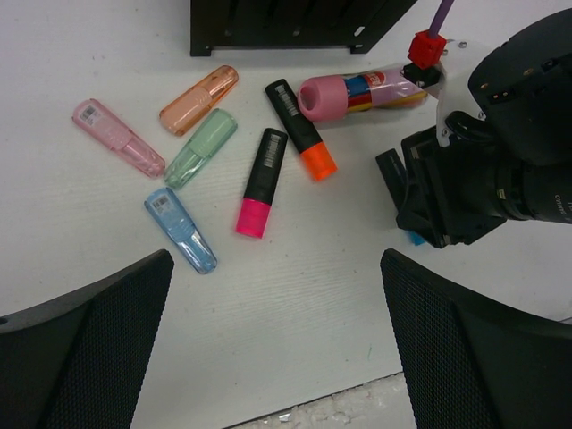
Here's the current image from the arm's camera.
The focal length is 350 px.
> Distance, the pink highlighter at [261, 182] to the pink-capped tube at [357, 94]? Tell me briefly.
About 12.4 centimetres apart.
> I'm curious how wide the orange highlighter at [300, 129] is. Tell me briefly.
2.6 centimetres or so.
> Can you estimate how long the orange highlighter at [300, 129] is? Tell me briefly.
It measures roughly 10.5 centimetres.
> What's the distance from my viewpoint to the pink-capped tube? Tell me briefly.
32.9 centimetres from the camera.
